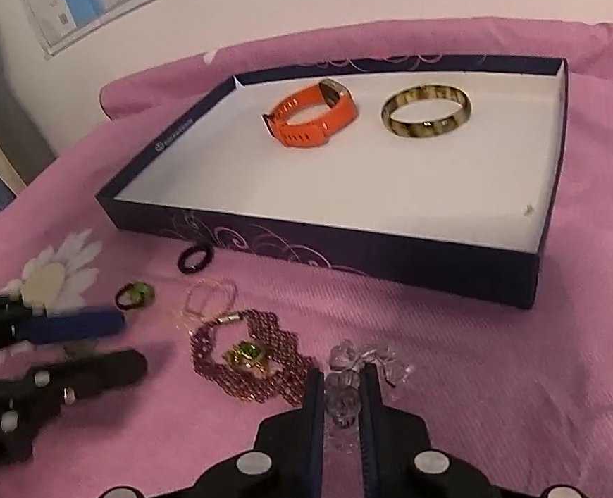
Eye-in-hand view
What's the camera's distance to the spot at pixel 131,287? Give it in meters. The camera is 0.238 m from the spot at pixel 131,287.
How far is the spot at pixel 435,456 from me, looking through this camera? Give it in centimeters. 7.3 cm.
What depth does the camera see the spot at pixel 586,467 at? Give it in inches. Approximately 4.0 in.
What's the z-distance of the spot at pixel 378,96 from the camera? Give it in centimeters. It's about 31.3 cm away.
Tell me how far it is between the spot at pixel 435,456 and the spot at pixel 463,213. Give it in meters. ~0.152 m
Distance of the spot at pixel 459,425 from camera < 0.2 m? yes
